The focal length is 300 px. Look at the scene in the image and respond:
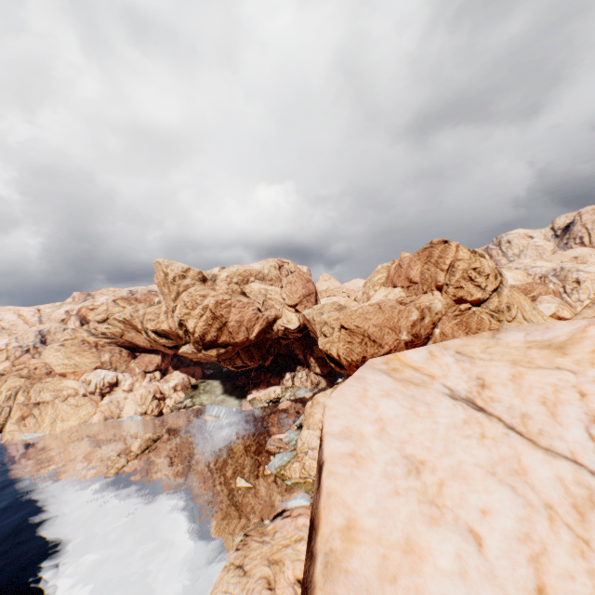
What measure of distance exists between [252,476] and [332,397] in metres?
55.0

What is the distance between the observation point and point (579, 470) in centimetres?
479

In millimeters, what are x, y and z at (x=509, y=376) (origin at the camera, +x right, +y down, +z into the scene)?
(4671, 1756, 6570)

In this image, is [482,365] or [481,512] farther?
[482,365]

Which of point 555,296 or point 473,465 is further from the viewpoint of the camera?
point 555,296

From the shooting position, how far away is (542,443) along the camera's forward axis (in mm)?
5184

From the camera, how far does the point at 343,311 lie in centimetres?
7369

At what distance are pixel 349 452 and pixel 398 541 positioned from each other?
50.4 inches

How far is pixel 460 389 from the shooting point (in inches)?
245

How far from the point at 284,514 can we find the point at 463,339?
1939 centimetres

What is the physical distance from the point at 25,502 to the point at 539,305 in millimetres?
110220

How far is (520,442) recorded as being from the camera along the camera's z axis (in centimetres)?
519

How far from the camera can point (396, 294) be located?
6744cm

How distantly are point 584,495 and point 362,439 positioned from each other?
3.32 metres

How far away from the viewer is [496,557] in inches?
151

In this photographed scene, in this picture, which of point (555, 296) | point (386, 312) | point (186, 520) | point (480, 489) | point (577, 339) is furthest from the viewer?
point (555, 296)

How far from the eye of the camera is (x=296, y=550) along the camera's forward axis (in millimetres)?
16641

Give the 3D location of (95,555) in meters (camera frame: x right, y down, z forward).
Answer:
(-26.04, 33.22, 38.31)

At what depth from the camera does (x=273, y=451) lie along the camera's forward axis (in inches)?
2282

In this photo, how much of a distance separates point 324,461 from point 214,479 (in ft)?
189

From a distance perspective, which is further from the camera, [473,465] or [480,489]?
[473,465]

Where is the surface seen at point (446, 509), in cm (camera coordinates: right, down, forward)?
(209, 297, 416)

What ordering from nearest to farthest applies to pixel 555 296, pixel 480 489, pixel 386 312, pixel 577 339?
pixel 480 489
pixel 577 339
pixel 386 312
pixel 555 296
